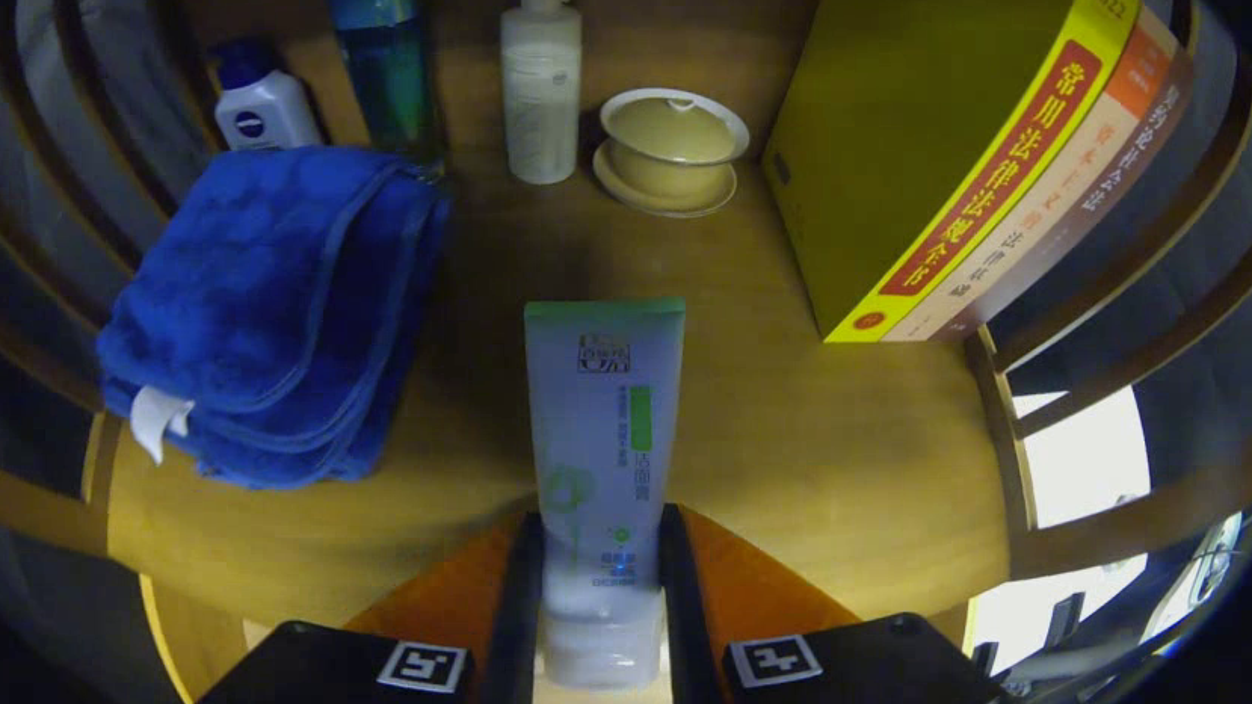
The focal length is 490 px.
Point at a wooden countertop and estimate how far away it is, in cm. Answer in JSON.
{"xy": [831, 429], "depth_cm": 21.7}
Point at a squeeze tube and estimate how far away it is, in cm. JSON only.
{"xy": [603, 446], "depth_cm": 12.3}
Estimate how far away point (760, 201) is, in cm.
30.0
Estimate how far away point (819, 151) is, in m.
0.235
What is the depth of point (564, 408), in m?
0.121
